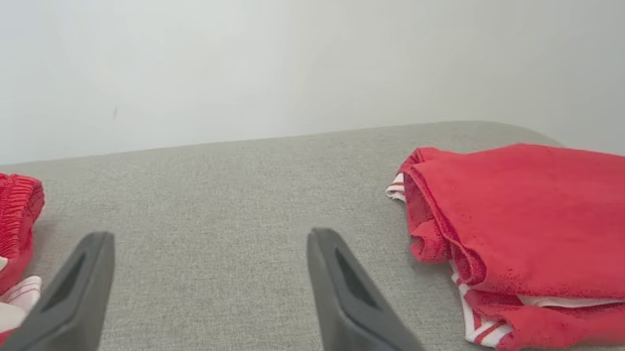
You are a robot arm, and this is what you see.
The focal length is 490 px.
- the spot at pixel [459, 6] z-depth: 65 cm
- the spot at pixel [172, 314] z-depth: 26 cm
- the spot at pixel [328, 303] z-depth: 9 cm
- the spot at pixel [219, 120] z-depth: 66 cm
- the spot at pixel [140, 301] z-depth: 27 cm
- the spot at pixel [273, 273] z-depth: 29 cm
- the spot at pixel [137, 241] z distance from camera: 32 cm
